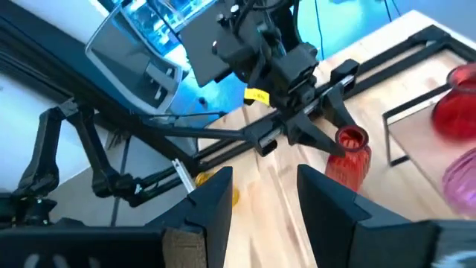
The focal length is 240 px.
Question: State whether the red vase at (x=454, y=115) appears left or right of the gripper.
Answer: right

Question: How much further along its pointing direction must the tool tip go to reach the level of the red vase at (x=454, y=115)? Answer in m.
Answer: 0.206

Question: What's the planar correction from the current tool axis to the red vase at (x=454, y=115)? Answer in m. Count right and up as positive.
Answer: 0.266, -0.031

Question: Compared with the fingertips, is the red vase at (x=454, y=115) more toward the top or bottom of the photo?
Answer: top

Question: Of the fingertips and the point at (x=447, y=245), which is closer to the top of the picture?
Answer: the fingertips

